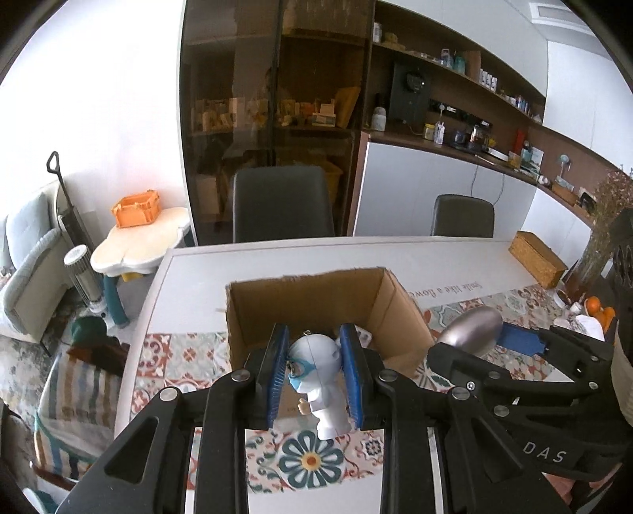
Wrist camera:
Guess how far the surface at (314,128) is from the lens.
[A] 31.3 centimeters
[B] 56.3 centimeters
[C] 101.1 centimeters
C
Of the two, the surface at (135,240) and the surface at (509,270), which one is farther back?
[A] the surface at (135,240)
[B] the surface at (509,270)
A
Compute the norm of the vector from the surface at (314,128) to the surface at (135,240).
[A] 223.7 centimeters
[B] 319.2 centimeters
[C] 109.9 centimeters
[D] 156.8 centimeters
C
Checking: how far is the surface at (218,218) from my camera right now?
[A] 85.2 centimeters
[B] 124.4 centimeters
B
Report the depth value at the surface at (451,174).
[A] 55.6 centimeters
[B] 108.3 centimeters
B
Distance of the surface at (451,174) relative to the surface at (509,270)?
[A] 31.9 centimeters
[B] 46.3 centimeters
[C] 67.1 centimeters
C
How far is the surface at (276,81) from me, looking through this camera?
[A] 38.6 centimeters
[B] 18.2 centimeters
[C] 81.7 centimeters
C
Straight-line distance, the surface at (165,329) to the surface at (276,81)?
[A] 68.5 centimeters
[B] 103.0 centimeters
B
